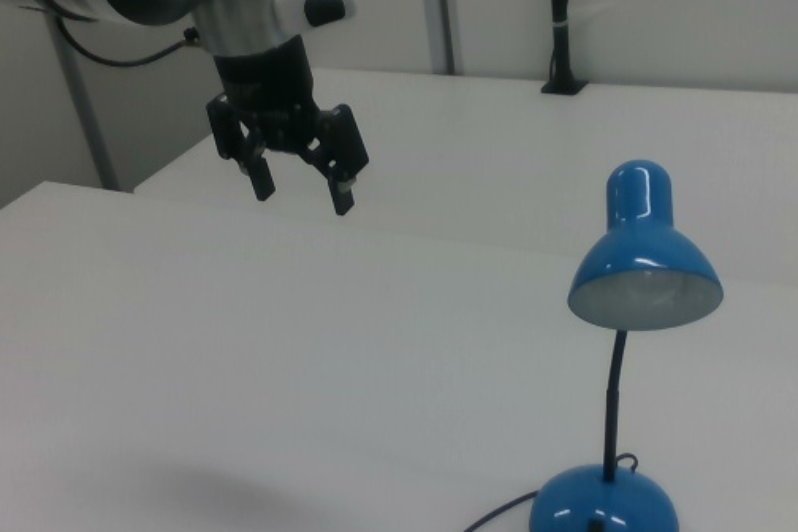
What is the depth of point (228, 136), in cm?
88.1
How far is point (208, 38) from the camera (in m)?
0.763
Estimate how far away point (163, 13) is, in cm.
67.1
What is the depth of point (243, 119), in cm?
85.2
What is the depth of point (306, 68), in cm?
80.8
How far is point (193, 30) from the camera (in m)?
0.780
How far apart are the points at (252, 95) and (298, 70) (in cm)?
4.3
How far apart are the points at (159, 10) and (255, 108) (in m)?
0.146
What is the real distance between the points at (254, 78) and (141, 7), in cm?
13.7
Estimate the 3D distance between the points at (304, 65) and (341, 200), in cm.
12.5
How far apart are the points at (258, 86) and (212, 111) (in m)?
0.095
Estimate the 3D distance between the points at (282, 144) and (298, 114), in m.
0.043
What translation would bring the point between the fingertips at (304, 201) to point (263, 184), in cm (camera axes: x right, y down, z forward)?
-4.0, -1.7, 1.1
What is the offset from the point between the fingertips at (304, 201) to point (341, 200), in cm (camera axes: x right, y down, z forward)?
3.7, 0.2, -3.7
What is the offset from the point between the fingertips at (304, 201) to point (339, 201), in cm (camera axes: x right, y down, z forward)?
3.6, 0.3, -3.8
